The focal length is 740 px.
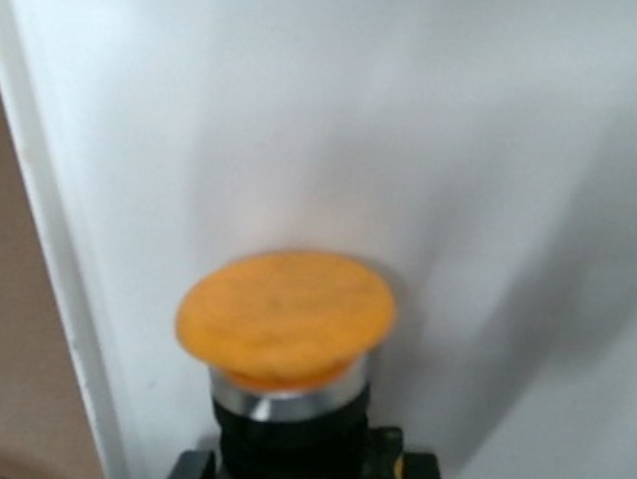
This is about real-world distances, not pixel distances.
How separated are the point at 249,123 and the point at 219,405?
0.05m

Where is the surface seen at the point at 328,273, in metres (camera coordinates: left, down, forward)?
(-0.002, 0.006, 0.142)

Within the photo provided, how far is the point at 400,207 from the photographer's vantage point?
0.14 m

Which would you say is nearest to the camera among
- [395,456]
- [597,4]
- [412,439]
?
[597,4]

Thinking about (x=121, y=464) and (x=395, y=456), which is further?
(x=121, y=464)

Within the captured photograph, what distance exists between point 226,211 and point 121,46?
36mm

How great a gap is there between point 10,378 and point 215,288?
0.32 metres

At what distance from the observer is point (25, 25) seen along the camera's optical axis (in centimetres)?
13.8

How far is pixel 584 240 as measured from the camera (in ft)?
0.46

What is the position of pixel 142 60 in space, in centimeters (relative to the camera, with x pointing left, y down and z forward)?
(3.2, -3.3, 13.8)

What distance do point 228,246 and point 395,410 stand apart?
0.173ft

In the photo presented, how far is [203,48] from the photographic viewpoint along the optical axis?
0.447ft

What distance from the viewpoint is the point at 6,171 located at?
1.231 ft

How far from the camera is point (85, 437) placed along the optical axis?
428 mm

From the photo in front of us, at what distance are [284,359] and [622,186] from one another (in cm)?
7.0

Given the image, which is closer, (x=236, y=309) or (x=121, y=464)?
(x=236, y=309)

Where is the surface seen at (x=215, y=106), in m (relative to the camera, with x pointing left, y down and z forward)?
(0.019, -0.025, 0.140)

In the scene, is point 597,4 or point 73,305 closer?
point 597,4

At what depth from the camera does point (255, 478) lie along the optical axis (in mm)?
135

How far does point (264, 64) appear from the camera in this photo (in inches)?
5.35

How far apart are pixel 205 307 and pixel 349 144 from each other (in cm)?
4.0

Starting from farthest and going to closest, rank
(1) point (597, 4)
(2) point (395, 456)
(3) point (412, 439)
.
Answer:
(3) point (412, 439) > (2) point (395, 456) > (1) point (597, 4)

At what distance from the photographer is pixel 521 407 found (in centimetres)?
16.0
